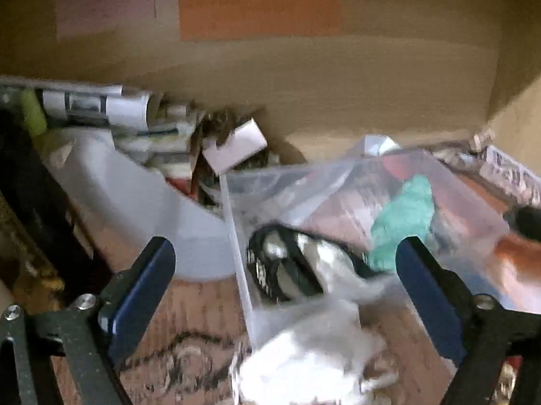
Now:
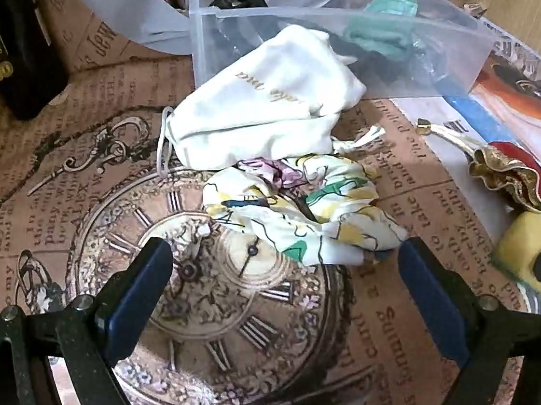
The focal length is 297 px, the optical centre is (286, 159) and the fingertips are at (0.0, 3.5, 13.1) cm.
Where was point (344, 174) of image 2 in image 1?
out of view
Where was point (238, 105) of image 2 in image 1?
[291, 374]
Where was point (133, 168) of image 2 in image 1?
[207, 396]
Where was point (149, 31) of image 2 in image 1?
[185, 237]
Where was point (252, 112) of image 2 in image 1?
[301, 378]
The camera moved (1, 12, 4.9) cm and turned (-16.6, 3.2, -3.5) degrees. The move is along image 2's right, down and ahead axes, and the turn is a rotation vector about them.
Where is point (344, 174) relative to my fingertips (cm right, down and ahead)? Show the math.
Same point in image 1: out of view, so can't triangulate
Depth ≈ 13.9 cm
Right of the camera = (x − centre x) × depth / focal length = (344 − 286) × 13.9 / 297 = 2.7 cm
Down from the camera = (y − centre y) × depth / focal length = (174 − 159) × 13.9 / 297 = 0.7 cm
Offset = (right, down, depth) − fingertips = (2.7, 0.7, 13.9) − (0.0, 3.5, 13.1) = (2.7, -2.8, 0.8) cm
If I closed now, would that point be between the fingertips? no
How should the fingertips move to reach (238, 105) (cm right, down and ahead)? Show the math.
Same point in image 1: (291, 374)
Lens distortion: too large to triangulate
Depth ≈ 14.5 cm
Right of the camera = (x − centre x) × depth / focal length = (238 − 286) × 14.5 / 297 = -2.3 cm
Down from the camera = (y − centre y) × depth / focal length = (105 − 159) × 14.5 / 297 = -2.6 cm
Offset = (right, down, depth) − fingertips = (-2.3, -2.6, 14.5) − (0.0, 3.5, 13.1) = (-2.3, -6.1, 1.4) cm
If I closed now, would that point be between the fingertips? no
